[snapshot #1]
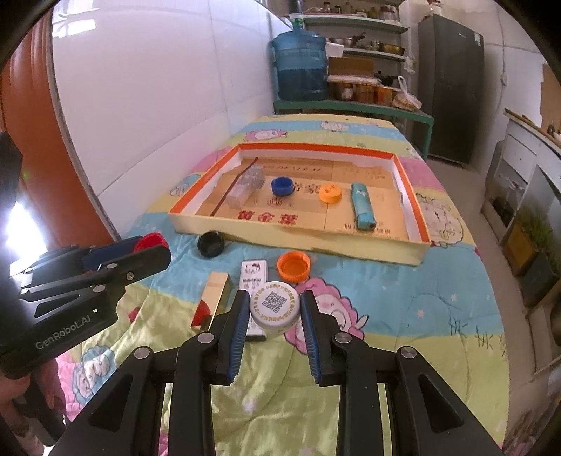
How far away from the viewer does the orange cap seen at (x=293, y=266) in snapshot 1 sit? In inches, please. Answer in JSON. {"estimate_in": 8.1}
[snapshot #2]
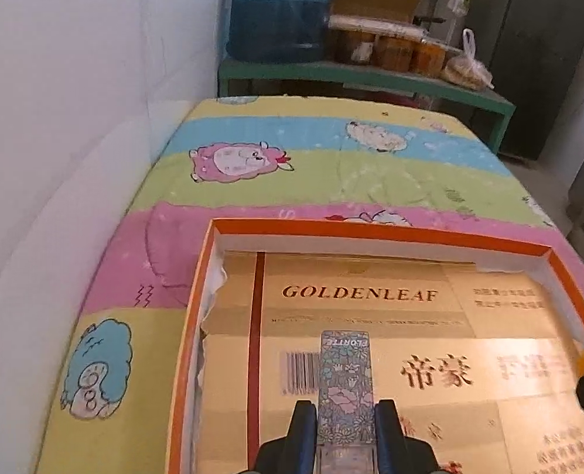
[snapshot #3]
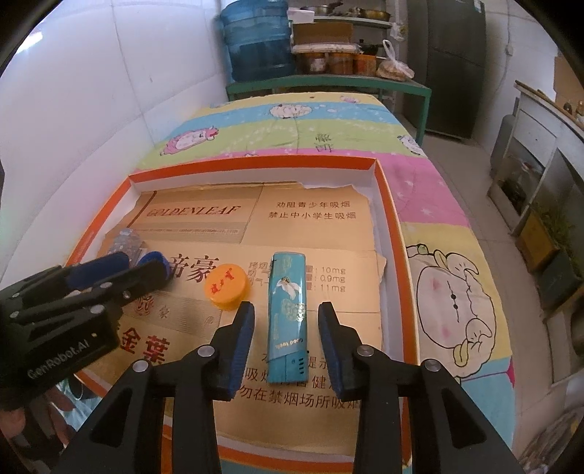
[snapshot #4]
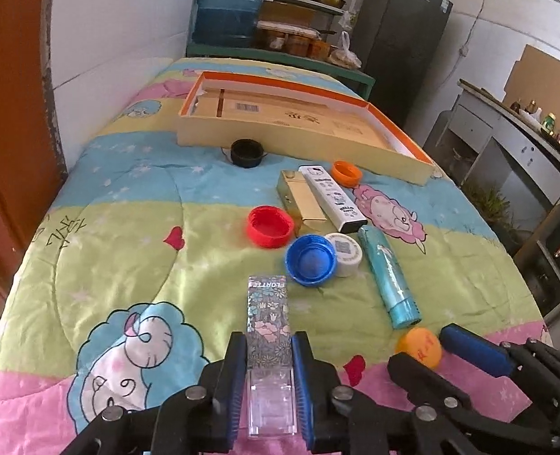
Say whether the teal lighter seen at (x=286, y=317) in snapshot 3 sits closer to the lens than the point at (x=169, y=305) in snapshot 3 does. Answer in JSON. {"estimate": true}
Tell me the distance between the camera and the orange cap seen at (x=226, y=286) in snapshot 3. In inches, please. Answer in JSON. {"estimate_in": 5.4}
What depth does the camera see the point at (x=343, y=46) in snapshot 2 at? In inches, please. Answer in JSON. {"estimate_in": 34.4}
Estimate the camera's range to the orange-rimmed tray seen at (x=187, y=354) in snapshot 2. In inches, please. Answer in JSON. {"estimate_in": 7.1}
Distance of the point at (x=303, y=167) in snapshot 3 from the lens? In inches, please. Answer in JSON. {"estimate_in": 8.1}
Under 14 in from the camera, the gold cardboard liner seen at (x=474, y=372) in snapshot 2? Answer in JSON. {"estimate": true}
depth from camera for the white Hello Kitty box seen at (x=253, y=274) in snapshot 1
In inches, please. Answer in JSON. {"estimate_in": 7.7}
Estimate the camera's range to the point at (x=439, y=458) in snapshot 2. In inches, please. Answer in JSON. {"estimate_in": 6.2}
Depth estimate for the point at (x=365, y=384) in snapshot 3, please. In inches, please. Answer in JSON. {"estimate_in": 2.5}
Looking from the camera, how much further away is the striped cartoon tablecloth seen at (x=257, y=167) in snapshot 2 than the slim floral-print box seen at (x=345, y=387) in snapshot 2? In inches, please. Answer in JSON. {"estimate_in": 11.4}
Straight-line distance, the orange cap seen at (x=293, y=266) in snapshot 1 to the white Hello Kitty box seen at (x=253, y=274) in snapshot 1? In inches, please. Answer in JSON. {"estimate_in": 1.6}
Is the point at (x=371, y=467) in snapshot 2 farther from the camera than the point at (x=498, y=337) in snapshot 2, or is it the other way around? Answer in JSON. {"estimate": "point at (x=498, y=337) in snapshot 2"}
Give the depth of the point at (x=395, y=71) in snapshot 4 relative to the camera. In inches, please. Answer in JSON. {"estimate_in": 72.3}
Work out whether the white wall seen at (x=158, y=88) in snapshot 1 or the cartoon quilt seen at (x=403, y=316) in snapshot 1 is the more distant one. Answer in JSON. {"estimate": "white wall"}
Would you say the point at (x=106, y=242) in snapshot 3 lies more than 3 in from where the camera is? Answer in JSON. {"estimate": true}
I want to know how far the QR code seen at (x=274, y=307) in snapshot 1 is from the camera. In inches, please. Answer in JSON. {"estimate_in": 4.6}
